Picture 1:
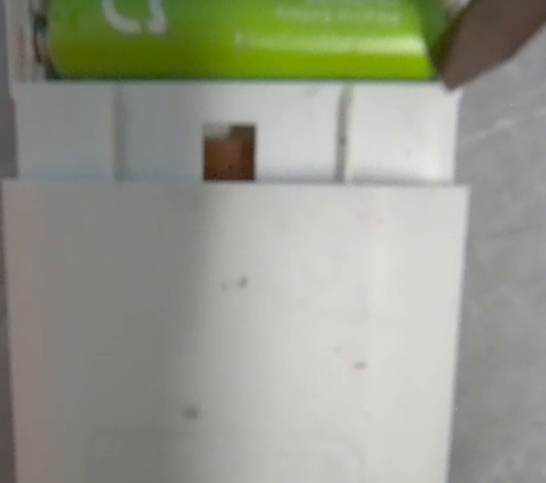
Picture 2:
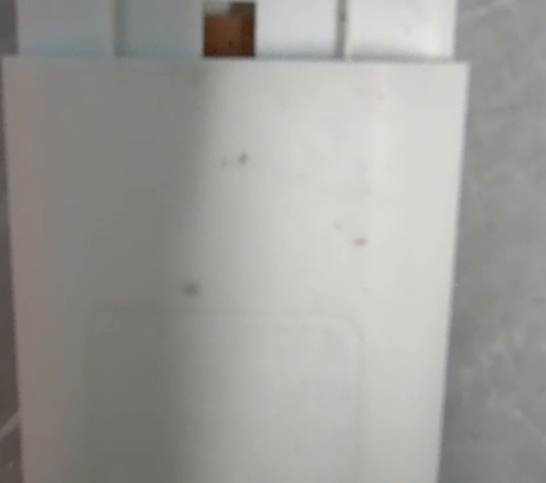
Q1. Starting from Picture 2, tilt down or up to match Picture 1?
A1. up

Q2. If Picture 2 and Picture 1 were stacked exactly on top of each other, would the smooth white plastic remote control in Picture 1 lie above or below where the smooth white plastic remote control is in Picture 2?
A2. below

